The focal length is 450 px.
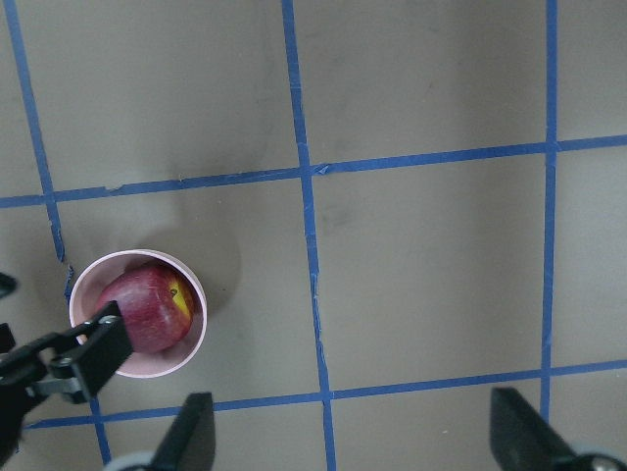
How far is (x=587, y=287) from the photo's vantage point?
47.1 centimetres

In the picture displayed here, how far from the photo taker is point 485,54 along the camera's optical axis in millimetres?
417

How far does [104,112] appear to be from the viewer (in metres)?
0.416

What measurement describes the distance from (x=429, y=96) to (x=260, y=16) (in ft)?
0.559

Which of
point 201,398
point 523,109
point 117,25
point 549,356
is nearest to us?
point 201,398

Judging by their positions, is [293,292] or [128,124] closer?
[128,124]

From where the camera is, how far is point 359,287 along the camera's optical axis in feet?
1.516

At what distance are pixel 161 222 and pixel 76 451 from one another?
0.279 meters

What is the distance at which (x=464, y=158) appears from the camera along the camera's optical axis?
43.7cm

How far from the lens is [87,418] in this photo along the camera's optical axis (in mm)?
485

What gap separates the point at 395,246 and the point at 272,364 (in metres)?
0.179

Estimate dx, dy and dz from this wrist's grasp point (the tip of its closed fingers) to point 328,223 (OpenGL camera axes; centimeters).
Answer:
(-0.2, 6.9, -28.7)

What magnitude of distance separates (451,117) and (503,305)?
0.201 m

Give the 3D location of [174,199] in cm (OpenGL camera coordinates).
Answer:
(-13.9, 3.2, -43.7)

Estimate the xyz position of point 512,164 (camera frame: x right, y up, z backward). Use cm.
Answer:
(18.8, 6.6, -44.0)

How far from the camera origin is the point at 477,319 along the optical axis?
1.553 ft

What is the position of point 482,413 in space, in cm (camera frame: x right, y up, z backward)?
(18.0, -20.0, -49.9)

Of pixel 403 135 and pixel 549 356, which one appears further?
pixel 549 356

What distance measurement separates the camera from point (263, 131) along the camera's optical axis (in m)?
0.425

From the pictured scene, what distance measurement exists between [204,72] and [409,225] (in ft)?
0.793

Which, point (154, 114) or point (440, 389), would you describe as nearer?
point (154, 114)

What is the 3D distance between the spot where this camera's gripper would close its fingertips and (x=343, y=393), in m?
0.348

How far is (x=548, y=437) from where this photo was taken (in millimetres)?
114

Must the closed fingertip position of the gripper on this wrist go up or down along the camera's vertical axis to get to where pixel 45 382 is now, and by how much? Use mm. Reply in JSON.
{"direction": "down", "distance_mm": 32}

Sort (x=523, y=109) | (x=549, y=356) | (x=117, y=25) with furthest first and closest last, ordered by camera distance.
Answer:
1. (x=549, y=356)
2. (x=523, y=109)
3. (x=117, y=25)

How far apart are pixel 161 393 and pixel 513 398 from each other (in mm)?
433

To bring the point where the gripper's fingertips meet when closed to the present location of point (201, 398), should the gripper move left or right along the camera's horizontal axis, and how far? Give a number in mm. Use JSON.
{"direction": "left", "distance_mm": 47}
